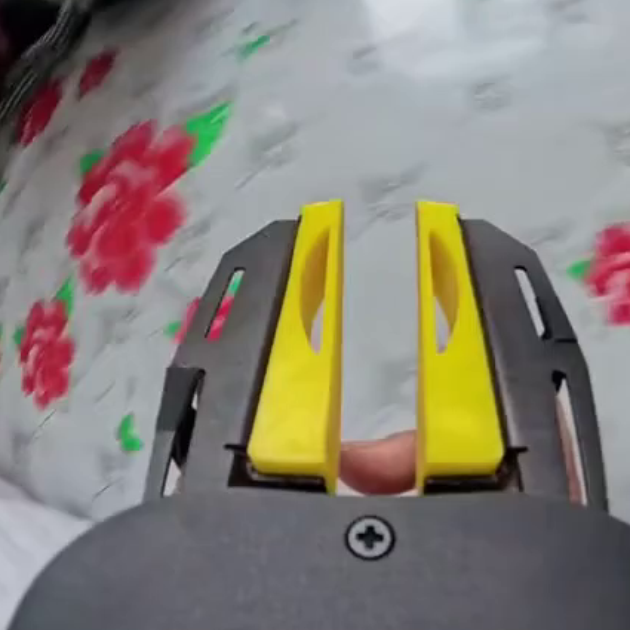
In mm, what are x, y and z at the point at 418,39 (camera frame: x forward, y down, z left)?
(290, -229, -86)

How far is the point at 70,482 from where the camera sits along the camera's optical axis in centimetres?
39.5

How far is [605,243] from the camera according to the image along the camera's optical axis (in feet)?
0.744

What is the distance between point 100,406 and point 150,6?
20.58 inches

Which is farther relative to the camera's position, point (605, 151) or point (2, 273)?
point (2, 273)

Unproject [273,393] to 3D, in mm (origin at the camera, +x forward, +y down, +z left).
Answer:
(75, 14, 7)

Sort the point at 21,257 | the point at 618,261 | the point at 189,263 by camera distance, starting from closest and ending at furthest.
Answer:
the point at 618,261 → the point at 189,263 → the point at 21,257

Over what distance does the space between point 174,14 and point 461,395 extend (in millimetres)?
578

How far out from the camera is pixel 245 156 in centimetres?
34.6

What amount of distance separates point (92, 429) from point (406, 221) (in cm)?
35.4

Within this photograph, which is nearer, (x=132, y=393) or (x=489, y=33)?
(x=489, y=33)

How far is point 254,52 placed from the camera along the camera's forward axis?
36.1cm

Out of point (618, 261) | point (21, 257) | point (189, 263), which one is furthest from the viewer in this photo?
point (21, 257)

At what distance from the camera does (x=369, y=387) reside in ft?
0.921

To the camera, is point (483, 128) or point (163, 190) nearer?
point (483, 128)

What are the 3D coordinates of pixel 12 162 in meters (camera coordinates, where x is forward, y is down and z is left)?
(0.550, -0.215, 0.501)

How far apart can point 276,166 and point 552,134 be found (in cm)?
22.0

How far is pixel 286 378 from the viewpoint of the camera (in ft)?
0.252

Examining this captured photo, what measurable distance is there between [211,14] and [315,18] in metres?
0.157

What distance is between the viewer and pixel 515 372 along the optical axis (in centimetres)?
7.2

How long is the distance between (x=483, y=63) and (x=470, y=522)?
32.8 centimetres

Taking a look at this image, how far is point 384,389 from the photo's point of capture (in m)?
0.277

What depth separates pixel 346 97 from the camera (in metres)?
0.312
